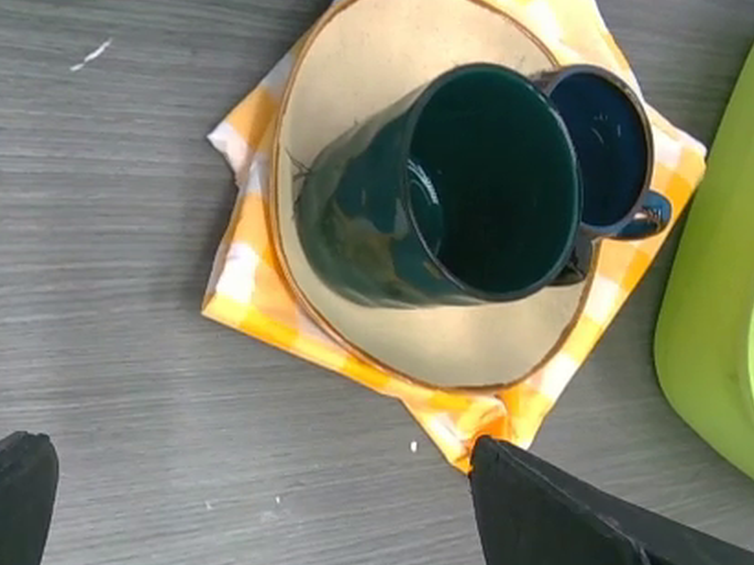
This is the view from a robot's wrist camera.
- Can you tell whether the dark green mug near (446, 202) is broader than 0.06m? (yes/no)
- Yes
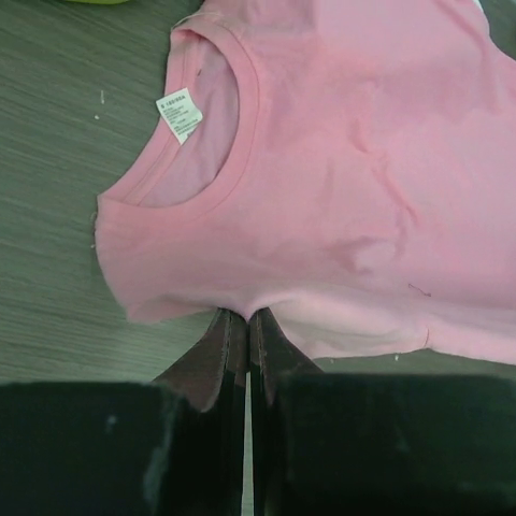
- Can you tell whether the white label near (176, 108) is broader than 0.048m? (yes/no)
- No
